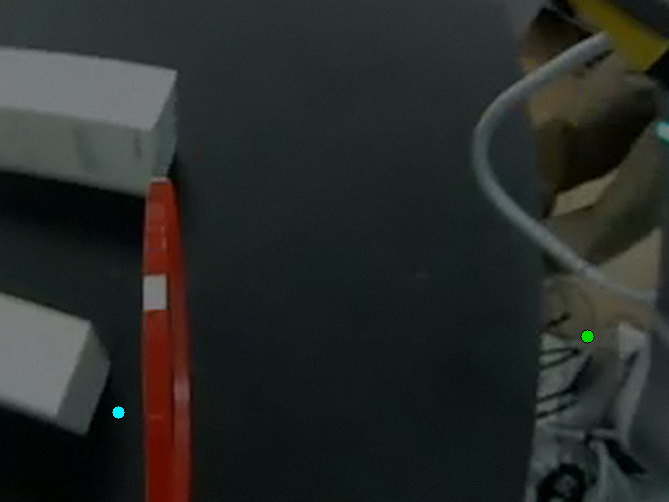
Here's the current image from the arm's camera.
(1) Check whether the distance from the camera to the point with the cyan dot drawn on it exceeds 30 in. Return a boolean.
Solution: false
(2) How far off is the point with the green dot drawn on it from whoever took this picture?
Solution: I'd say 50.8 in.
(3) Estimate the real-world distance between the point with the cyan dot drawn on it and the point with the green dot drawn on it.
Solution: Approximately 47.7 in.
